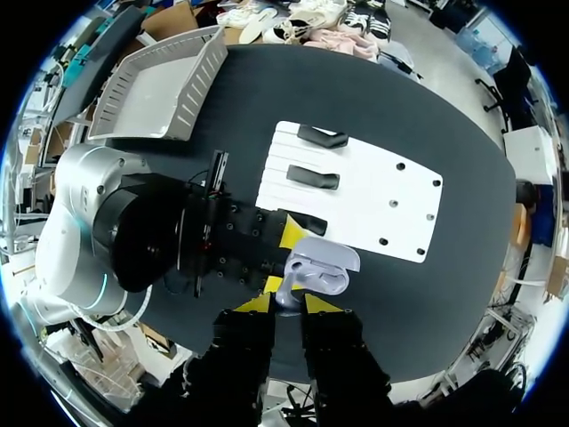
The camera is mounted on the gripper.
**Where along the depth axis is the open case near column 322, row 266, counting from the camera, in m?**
0.128 metres

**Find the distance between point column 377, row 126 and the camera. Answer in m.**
0.251 metres

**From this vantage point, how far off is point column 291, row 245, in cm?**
13.4 centimetres

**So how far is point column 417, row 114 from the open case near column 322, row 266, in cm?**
33.1 centimetres

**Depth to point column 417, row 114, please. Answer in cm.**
23.9 centimetres

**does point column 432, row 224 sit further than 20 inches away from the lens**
no

